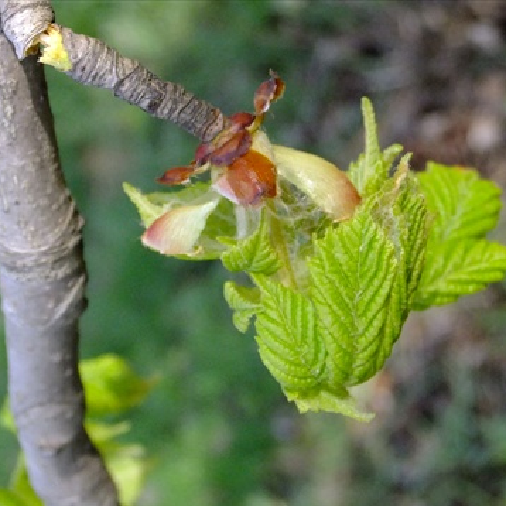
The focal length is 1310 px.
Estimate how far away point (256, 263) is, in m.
0.269
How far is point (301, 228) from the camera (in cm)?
28.2
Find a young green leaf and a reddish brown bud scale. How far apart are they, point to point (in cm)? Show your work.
Young green leaf: at (354, 297), depth ≈ 26.9 cm
Reddish brown bud scale: at (249, 180), depth ≈ 25.9 cm
Gap in the image plane ≈ 3.2 cm
Depth gap = 26.9 - 25.9 = 1.0 cm
Distance = √(gap in the image plane² + depth gap²) = √(3.2² + 1.0²) = 3.4 cm
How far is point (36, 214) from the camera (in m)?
0.286
